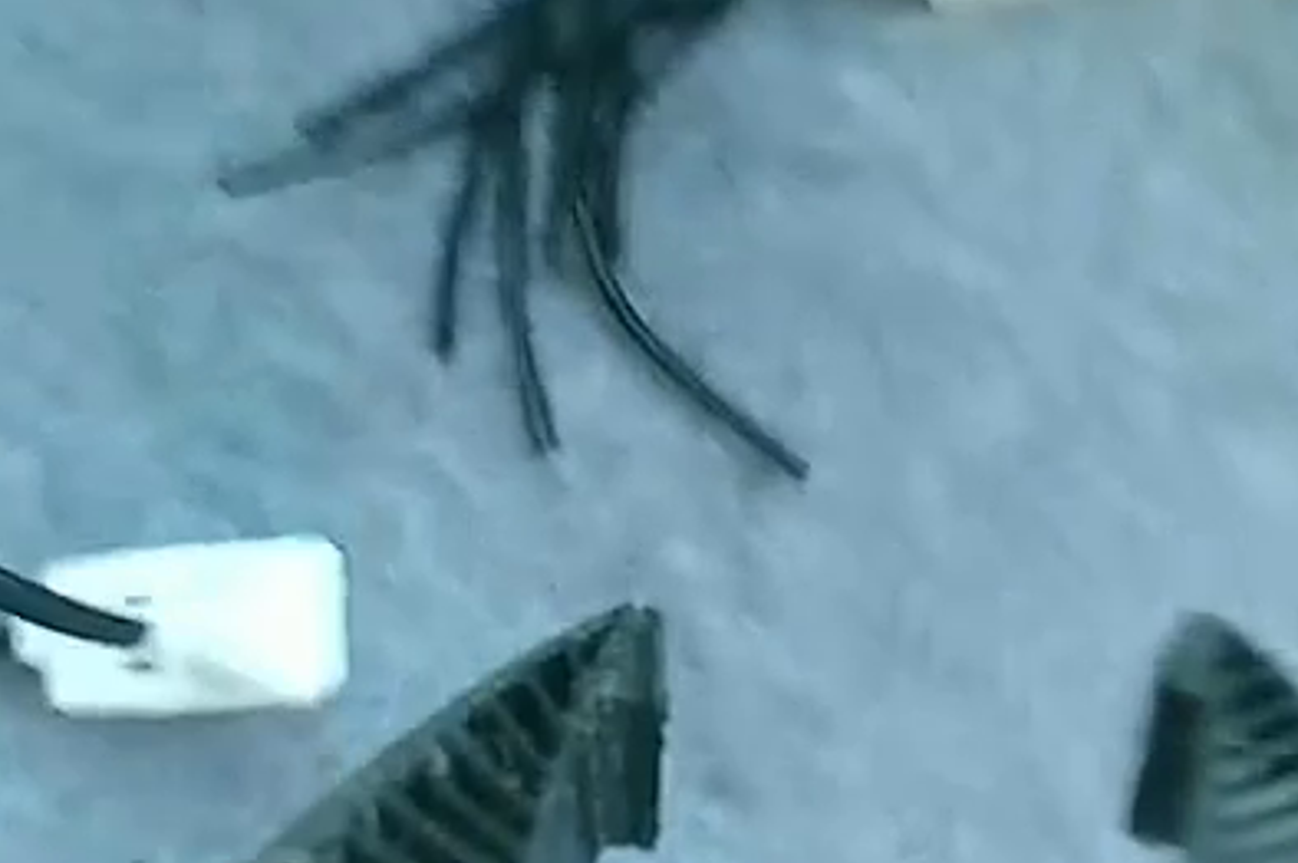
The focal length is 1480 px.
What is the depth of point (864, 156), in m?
0.29
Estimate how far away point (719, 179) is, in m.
0.29
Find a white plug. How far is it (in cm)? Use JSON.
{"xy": [252, 634], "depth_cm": 27.1}
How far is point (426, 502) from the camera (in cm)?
28.6
